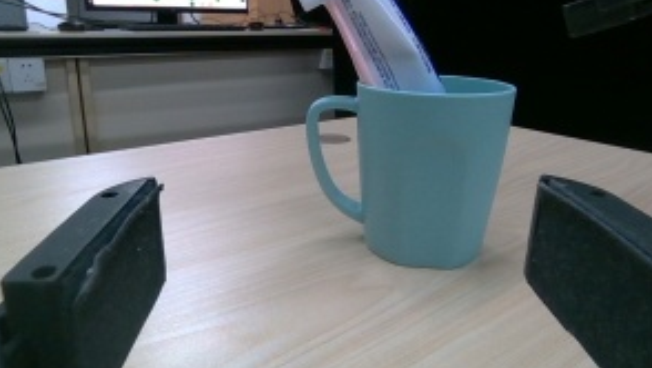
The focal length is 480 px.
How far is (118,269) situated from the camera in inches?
2.95

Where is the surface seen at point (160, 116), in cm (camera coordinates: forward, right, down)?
(152.9, -53.7, -22.0)

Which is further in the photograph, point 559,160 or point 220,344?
point 559,160

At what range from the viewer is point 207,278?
261 millimetres

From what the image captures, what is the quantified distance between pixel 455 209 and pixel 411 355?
92 millimetres

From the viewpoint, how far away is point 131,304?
8.0 cm

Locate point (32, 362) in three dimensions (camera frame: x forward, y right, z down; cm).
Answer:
(6.2, -3.9, 2.4)

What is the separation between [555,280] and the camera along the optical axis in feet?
0.307

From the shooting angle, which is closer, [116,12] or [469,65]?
[469,65]

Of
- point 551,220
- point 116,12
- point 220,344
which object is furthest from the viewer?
point 116,12

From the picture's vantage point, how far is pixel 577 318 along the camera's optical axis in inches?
3.45

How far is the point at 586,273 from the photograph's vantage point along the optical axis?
84 mm

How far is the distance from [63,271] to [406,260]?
0.776 ft

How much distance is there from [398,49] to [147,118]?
138.5 centimetres

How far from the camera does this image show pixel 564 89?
4.066 ft

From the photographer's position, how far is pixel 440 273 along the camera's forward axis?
0.903 feet

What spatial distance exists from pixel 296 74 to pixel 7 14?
1007 millimetres

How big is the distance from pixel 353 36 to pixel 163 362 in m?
0.191

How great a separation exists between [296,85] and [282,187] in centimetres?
149.1

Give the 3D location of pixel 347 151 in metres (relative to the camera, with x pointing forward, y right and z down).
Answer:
(0.517, 0.022, -0.035)

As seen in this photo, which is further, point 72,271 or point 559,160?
point 559,160

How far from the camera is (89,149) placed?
1.413 meters

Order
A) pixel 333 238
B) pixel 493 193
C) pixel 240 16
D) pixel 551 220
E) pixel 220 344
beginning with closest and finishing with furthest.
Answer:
pixel 551 220, pixel 220 344, pixel 493 193, pixel 333 238, pixel 240 16
